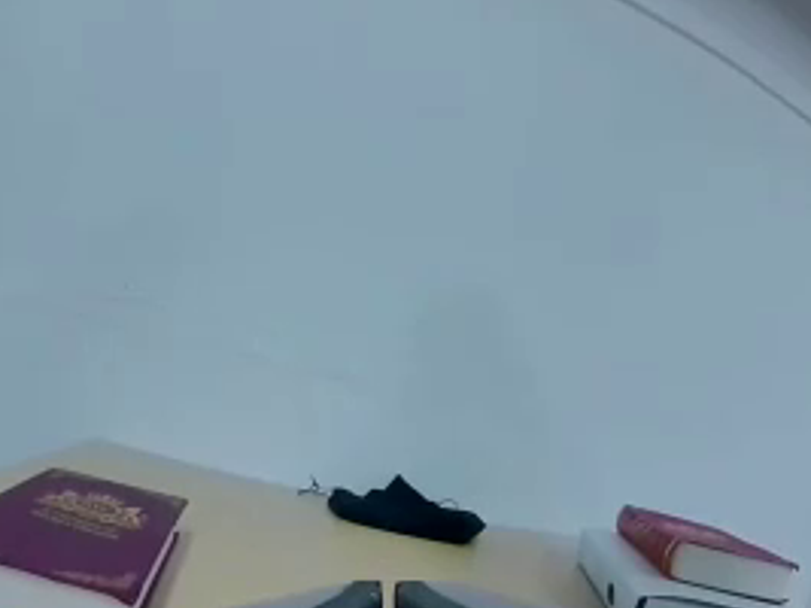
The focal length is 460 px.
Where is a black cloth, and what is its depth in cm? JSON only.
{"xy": [399, 509], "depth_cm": 73.7}
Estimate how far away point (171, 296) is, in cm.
78.2
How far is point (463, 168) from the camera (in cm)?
87.1
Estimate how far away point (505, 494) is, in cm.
86.9
